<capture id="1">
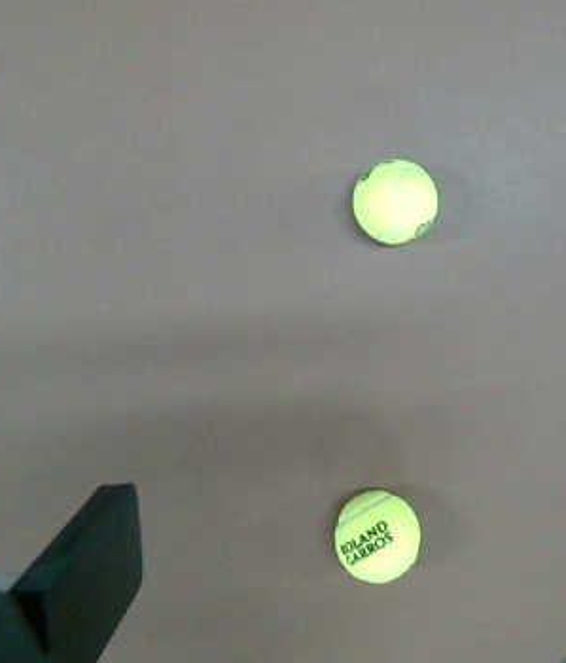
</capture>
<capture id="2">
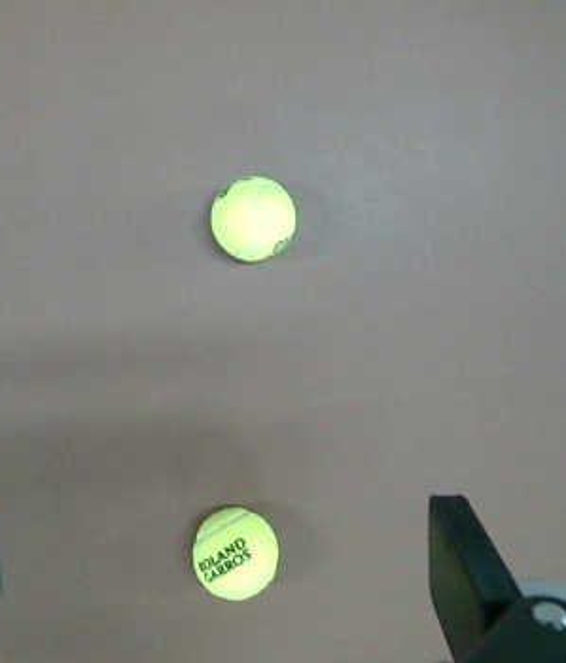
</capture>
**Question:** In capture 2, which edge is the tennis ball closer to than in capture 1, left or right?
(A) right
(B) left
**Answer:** (B)

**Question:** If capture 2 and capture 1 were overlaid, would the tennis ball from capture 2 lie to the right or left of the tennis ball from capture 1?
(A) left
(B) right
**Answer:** (A)

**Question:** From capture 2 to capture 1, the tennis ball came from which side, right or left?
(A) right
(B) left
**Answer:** (B)

